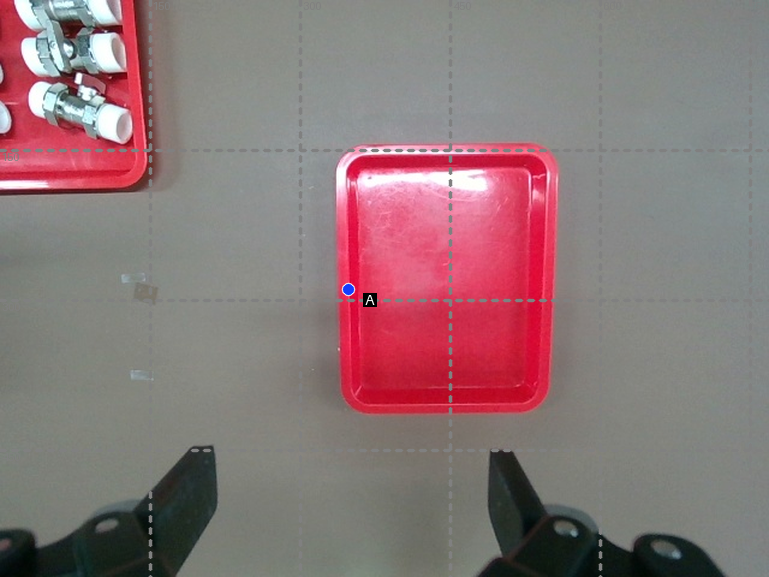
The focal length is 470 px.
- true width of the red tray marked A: 265 millimetres
